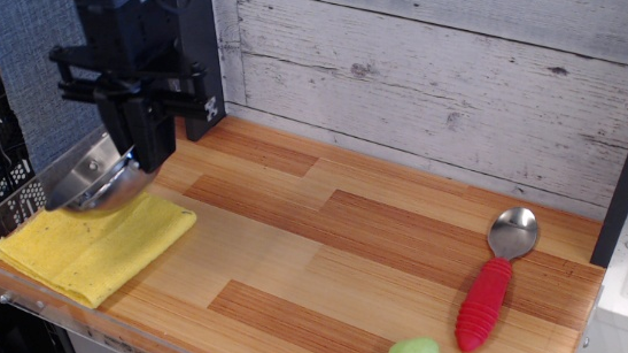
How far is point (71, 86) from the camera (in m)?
0.413
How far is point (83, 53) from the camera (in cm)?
40.0
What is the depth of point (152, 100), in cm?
38.8
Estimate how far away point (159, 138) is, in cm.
40.5
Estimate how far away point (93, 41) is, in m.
0.374
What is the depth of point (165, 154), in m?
0.429
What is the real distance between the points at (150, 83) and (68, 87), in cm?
5.9
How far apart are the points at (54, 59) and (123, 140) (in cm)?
5.8
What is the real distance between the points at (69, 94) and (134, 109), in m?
0.055
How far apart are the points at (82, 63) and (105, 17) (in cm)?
4.1
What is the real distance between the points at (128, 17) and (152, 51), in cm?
2.8
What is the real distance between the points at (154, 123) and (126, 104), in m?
0.024
